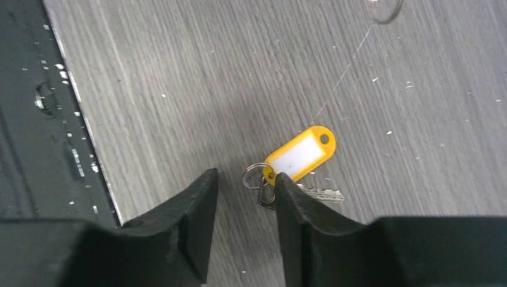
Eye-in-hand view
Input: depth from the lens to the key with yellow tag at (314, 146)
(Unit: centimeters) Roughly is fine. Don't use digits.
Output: sixteen centimetres
